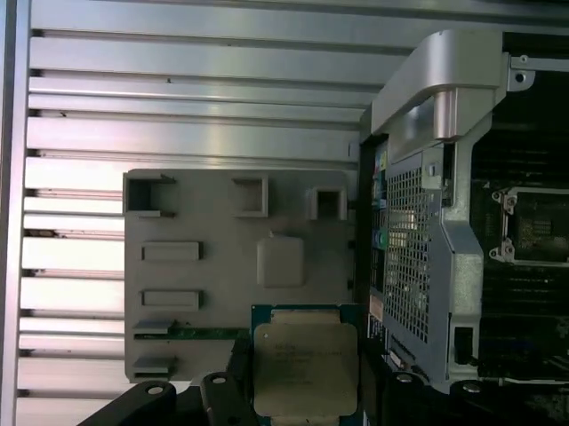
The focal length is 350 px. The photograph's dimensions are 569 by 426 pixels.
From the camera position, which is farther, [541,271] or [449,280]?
[541,271]

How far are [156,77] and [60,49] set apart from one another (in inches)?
3.87

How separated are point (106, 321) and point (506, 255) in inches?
15.60

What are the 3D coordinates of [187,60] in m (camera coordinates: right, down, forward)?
(-0.096, -0.157, 0.349)

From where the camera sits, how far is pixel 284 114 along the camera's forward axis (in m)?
0.351

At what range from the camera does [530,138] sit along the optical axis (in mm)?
338

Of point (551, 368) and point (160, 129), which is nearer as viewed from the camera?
point (551, 368)

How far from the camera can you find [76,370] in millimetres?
347

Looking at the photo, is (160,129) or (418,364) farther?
(160,129)

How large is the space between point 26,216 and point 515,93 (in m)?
0.418

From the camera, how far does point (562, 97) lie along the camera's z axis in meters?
0.251

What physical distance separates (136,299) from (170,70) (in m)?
0.228

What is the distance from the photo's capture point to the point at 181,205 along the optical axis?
1.122ft

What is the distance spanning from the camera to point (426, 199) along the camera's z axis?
0.220 metres

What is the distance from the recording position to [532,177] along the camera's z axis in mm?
338

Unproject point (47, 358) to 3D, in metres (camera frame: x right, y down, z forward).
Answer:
(-0.234, 0.141, 0.347)

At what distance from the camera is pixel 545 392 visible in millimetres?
273
